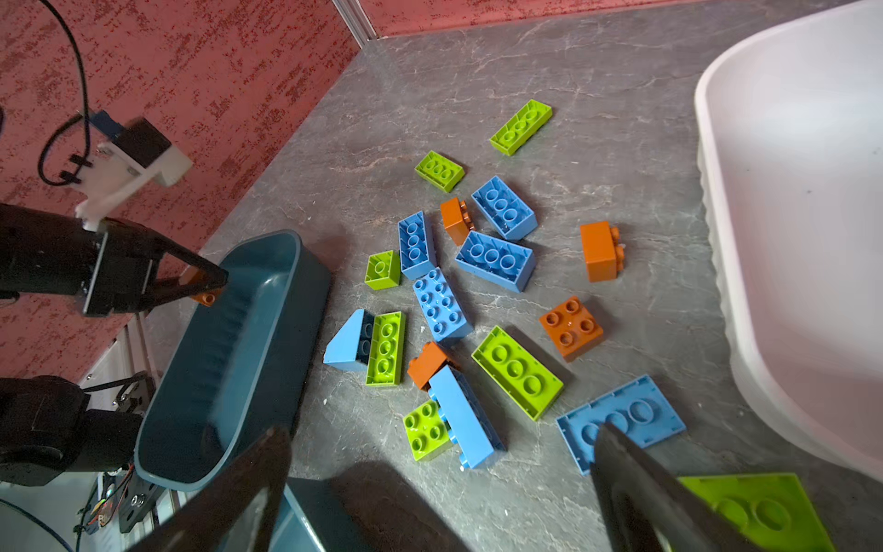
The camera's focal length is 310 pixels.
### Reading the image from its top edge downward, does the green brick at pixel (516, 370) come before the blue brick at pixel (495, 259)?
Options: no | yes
no

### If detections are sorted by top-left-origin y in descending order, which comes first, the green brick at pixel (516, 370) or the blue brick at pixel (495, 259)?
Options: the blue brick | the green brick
the green brick

